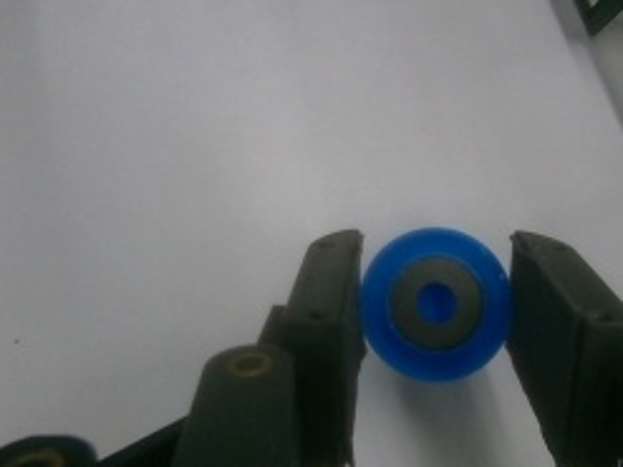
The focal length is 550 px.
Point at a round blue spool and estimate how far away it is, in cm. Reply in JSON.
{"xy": [427, 364], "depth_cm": 8.9}
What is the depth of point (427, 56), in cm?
15.2
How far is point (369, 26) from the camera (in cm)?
15.4
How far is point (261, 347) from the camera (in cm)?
6.9
